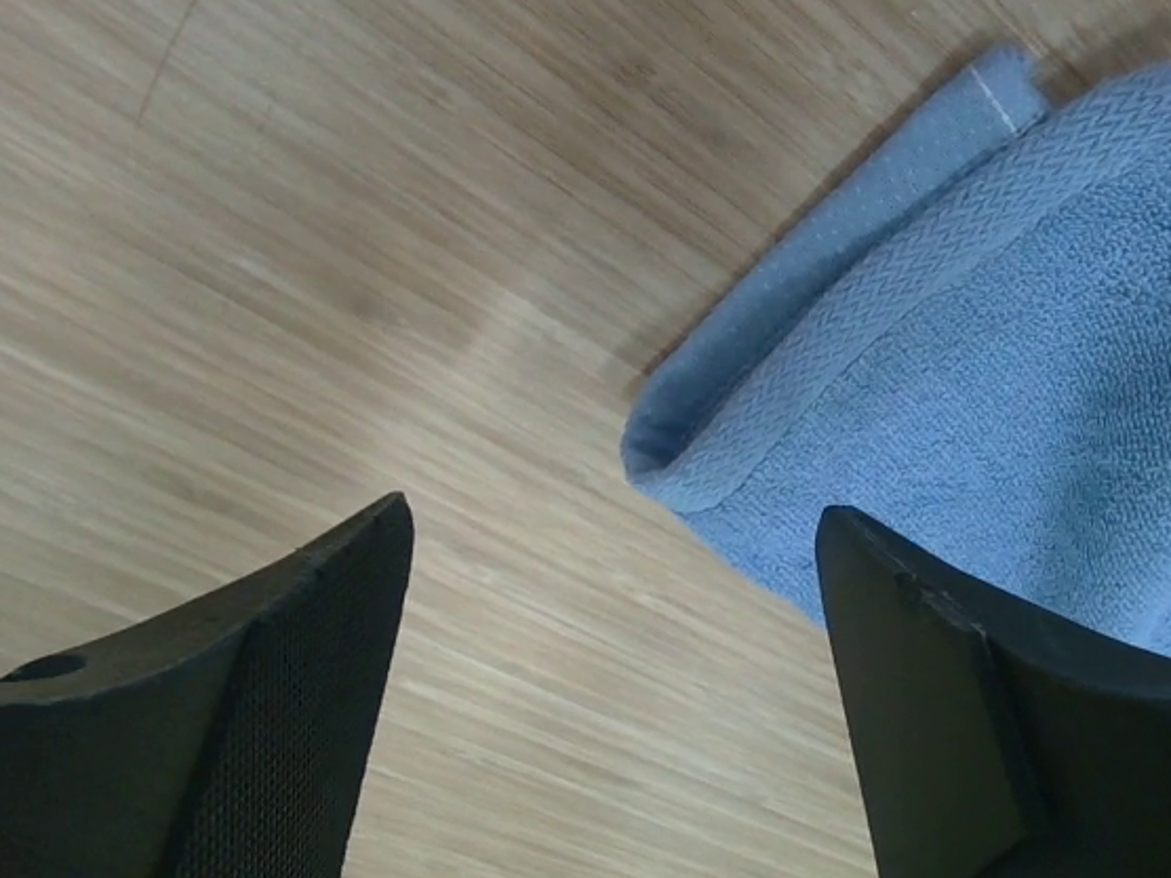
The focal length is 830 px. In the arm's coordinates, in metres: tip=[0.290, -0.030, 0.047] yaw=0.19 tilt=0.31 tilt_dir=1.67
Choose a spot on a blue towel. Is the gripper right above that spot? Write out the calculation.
Blue towel: at (1026, 346)
Going straight down, the gripper lands at: (620, 419)
Error right in the image: about 0.082 m
Error up in the image: about 0.019 m
Image right, in the arm's axes = (cos(yaw), sin(yaw)) = (cos(0.19), sin(0.19)) = (0.982, 0.189)
Image up, in the arm's axes = (-sin(yaw), cos(yaw)) = (-0.189, 0.982)
Move = error right * image right + error up * image up = 0.082 * (0.982, 0.189) + 0.019 * (-0.189, 0.982) = (0.077, 0.034) m
New position = tip + move = (0.290, -0.030) + (0.077, 0.034) = (0.367, 0.004) m
Distance to move = sqrt(0.077^2 + 0.034^2) = 0.084 m
Lined up (within 0.02 m)? 0.084 >= 0.02, so no
